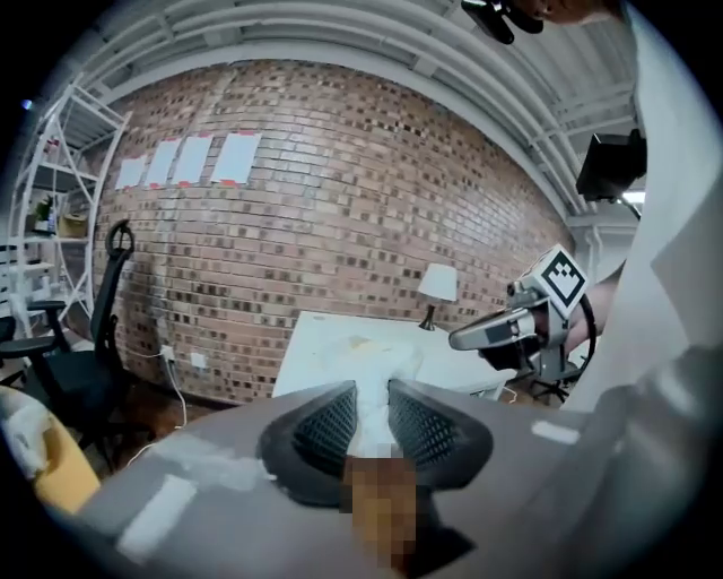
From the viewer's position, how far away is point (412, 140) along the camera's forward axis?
0.840 m

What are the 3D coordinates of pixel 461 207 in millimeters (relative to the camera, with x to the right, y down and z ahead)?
(654, -602, 1008)

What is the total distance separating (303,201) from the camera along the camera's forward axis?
2.497ft

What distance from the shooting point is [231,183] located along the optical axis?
0.638 metres

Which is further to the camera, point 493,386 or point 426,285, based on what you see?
point 426,285

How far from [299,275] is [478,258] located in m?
1.209

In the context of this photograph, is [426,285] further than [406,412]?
Yes

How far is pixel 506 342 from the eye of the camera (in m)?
0.170

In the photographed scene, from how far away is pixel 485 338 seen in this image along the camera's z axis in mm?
186

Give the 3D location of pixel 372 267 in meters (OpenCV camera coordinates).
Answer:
(0.035, -0.150, 0.914)

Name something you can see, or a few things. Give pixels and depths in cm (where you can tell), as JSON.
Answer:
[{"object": "office chair", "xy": [96, 338]}, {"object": "tissue", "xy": [373, 366]}, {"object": "white table", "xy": [321, 338], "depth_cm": 57.1}]

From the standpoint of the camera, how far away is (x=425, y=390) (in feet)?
0.297

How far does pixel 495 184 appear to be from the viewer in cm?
106.5

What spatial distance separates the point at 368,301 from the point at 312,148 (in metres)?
0.889

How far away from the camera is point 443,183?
94.2 cm

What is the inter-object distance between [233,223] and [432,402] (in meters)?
1.002

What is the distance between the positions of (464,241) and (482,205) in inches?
14.54

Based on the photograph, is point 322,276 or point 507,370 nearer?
point 507,370
